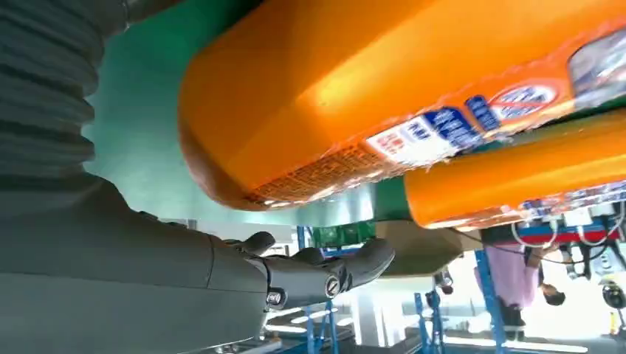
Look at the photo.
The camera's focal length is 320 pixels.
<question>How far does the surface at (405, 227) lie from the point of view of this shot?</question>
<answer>689 mm</answer>
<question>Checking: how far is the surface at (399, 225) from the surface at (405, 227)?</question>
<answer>14 mm</answer>
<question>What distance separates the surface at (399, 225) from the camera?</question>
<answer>697 mm</answer>
